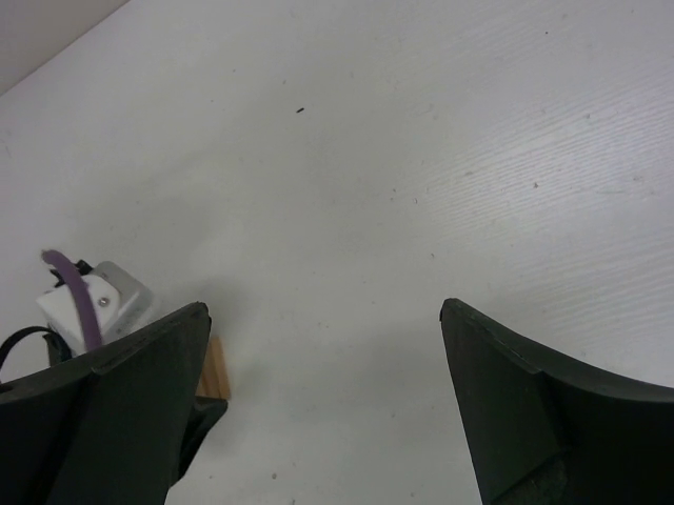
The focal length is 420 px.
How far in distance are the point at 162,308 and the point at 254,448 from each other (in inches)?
6.29

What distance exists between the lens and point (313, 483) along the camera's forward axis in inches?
13.93

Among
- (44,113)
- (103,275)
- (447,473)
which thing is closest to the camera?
(103,275)

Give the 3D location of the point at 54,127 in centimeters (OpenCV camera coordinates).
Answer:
(-31.8, -14.3, 45.9)

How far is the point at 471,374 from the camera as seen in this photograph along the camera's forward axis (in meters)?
0.116

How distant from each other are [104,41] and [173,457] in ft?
1.527

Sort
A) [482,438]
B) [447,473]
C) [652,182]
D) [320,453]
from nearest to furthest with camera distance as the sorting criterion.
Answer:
1. [482,438]
2. [652,182]
3. [447,473]
4. [320,453]

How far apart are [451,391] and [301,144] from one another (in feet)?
0.762

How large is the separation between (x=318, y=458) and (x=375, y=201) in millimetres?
221

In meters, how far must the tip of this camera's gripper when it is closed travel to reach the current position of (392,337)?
0.190

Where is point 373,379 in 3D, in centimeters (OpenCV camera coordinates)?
(2.7, 9.9, 33.4)

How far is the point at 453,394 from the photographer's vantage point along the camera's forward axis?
31.2 cm

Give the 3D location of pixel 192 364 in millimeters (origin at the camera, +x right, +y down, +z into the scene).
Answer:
(-46, 34, 131)

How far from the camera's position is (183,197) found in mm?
398

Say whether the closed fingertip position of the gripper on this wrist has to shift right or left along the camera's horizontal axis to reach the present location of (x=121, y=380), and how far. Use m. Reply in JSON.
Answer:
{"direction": "left", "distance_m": 0.042}

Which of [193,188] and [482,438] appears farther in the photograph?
[193,188]

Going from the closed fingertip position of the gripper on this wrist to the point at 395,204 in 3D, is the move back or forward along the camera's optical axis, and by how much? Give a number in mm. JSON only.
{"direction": "forward", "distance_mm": 177}

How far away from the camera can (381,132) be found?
32.9cm

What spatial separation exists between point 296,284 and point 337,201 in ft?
0.259

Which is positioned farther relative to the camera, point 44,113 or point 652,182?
point 44,113

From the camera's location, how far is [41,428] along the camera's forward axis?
66 millimetres

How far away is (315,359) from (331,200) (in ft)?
0.440

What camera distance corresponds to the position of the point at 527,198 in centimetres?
29.2

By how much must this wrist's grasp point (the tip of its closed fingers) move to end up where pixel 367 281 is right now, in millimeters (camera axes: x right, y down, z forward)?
(28, 2, 186)

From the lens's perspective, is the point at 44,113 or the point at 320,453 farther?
the point at 44,113

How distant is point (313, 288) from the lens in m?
0.351

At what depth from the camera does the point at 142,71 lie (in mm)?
413
